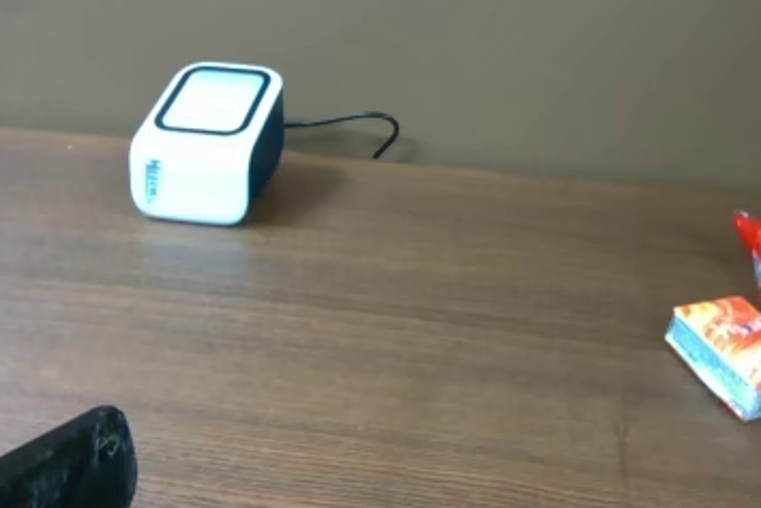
How far are the fingers' ends from the orange box at pixel x=740, y=352?
Answer: about 31.3 centimeters
